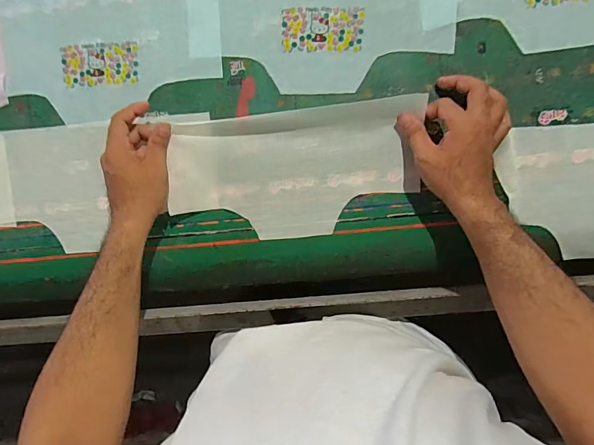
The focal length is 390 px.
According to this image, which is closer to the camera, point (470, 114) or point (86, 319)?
point (86, 319)

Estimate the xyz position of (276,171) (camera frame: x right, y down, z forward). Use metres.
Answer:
(-0.029, -0.065, 0.507)

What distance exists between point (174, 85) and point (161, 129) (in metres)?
0.07

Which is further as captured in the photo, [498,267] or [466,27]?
[466,27]

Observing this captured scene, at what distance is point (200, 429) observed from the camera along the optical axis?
0.907 feet

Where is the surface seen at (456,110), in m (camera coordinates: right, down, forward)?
(0.175, -0.122, 0.463)

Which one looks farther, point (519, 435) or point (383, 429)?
point (519, 435)

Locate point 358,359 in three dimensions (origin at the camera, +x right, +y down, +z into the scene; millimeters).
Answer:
(54, 125, 349)

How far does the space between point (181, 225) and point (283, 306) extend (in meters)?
0.17

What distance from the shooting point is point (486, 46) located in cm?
52.0

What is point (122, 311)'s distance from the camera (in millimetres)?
391

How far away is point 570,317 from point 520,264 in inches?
2.51

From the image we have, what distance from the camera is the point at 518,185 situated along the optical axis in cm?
50.6

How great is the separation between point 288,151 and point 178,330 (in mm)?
285

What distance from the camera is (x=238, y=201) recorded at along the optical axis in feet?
1.66

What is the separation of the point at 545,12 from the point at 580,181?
0.689 feet

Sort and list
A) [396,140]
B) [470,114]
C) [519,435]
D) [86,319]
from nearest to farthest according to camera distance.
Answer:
[519,435] → [86,319] → [470,114] → [396,140]

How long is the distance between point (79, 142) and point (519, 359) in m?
0.57

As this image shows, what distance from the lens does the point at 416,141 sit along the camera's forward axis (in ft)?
1.58

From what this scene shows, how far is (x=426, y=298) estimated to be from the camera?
0.49m

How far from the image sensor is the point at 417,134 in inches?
19.16

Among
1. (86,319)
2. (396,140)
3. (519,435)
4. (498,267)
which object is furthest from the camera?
(396,140)

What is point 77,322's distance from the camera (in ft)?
1.19
